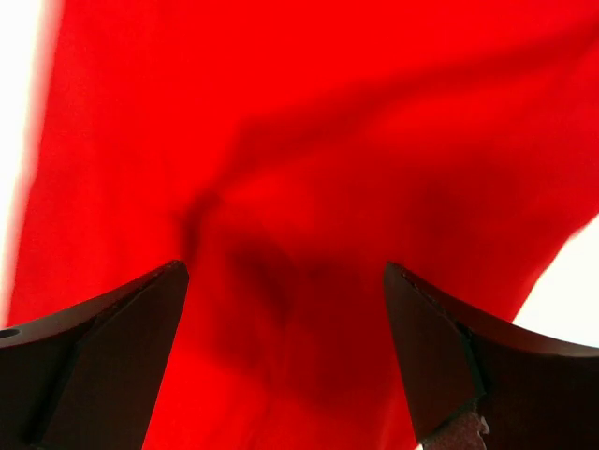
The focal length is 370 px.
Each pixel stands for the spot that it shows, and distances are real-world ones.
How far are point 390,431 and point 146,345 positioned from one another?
0.139 meters

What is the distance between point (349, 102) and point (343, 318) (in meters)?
0.099

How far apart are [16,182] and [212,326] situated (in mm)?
135

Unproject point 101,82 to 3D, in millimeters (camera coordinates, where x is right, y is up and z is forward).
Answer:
(-94, 70, 173)

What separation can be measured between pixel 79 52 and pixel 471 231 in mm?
197

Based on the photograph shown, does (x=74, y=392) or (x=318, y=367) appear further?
(x=318, y=367)

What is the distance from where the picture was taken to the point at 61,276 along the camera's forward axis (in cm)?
21.0

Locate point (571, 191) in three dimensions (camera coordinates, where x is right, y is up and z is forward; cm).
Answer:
(10.7, 1.5, 14.3)

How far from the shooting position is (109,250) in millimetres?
199

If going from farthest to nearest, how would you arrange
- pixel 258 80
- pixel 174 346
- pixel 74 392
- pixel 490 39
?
pixel 174 346, pixel 258 80, pixel 490 39, pixel 74 392

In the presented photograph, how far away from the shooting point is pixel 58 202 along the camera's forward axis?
19.8 centimetres

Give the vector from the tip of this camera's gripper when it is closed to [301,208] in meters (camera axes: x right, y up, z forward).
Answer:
(0.007, 0.027, 0.020)

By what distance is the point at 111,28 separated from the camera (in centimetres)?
16.5

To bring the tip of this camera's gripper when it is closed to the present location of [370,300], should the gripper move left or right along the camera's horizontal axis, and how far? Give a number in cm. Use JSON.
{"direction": "right", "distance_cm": 3.9}

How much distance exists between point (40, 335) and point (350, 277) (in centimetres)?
12.5

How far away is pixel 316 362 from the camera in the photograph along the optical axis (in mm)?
185

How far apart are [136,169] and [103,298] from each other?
0.099 meters

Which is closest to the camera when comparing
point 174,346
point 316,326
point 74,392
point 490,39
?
point 74,392

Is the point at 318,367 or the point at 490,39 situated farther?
the point at 318,367

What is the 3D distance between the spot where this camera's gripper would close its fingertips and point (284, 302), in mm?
38

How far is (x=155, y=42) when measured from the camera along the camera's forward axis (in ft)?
0.532

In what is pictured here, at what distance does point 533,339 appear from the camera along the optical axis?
7.5cm

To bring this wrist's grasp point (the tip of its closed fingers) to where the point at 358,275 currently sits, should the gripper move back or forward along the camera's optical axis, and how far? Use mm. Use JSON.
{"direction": "forward", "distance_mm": 22}

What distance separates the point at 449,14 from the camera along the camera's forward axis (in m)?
0.137

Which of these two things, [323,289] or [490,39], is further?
[323,289]

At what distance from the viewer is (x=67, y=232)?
20.3 cm

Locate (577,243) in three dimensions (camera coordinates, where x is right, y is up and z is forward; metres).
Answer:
(0.114, -0.005, 0.149)
